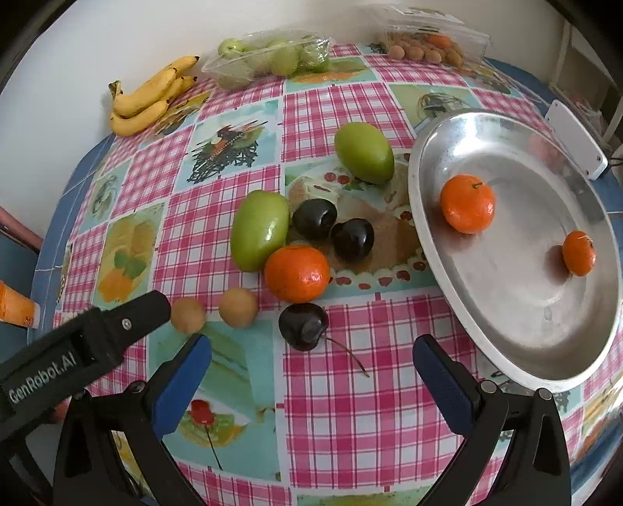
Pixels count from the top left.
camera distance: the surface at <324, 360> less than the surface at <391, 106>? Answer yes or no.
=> Yes.
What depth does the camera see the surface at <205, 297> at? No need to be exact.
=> About 16 cm.
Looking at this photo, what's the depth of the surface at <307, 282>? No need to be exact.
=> About 13 cm.
